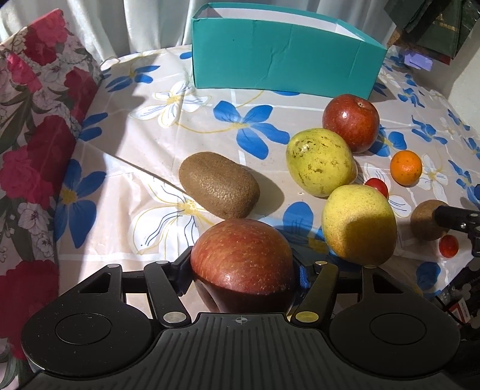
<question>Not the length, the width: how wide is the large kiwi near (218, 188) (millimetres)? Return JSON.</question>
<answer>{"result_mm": 43}</answer>
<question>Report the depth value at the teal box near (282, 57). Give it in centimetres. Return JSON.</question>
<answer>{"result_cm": 26}</answer>
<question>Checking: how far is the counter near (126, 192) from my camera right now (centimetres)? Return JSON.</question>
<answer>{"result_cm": 19}</answer>
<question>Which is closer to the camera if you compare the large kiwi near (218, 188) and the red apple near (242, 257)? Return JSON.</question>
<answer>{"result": "red apple"}</answer>
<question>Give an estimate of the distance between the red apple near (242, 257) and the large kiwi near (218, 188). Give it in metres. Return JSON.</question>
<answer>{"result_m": 0.07}</answer>
